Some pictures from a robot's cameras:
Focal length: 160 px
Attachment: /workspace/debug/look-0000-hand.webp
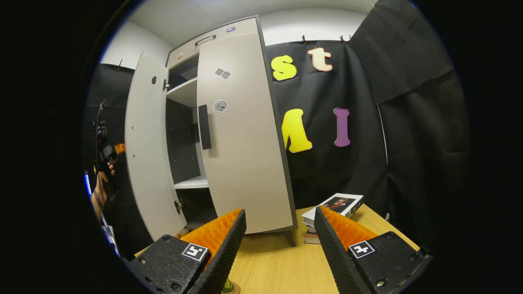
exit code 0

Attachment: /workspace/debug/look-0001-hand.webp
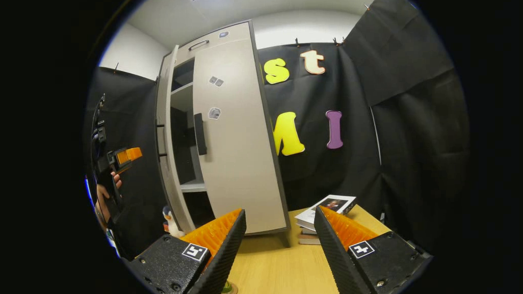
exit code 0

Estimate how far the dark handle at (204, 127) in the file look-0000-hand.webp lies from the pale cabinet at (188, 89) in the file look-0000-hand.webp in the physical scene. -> 282mm
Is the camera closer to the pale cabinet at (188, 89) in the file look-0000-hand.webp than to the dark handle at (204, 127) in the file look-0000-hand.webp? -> No
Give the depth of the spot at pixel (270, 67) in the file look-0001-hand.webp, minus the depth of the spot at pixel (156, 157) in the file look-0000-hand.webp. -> 513mm
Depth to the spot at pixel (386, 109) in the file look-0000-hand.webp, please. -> 784mm
